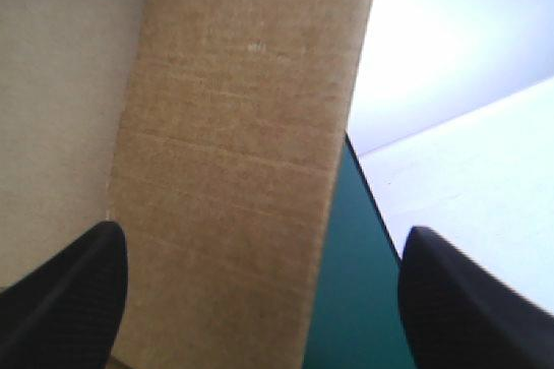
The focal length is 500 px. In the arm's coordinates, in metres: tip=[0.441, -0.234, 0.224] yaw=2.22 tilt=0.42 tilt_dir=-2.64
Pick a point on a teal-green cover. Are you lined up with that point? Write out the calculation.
Teal-green cover: pixel (356, 352)
Spot straight below the gripper: (252, 230)
Gap right in the image ≈ 0.066 m
Gap up in the image ≈ -0.082 m
Image right, in the arm's axes = (cos(yaw), sin(yaw)) = (cos(2.22), sin(2.22)) = (-0.605, 0.797)
Image up, in the arm's axes = (-sin(yaw), cos(yaw)) = (-0.797, -0.605)
Move = gap right · image right + gap up · image up = 0.066 · (-0.605, 0.797) + (-0.082) · (-0.797, -0.605) = (0.025, 0.102) m
New position = tip + move = (0.441, -0.234) + (0.025, 0.102) = (0.466, -0.132) m
Distance to move = √(0.025² + 0.102²) = 0.105 m
Lined up (within 0.02 m)? 0.105 ≥ 0.02, so no
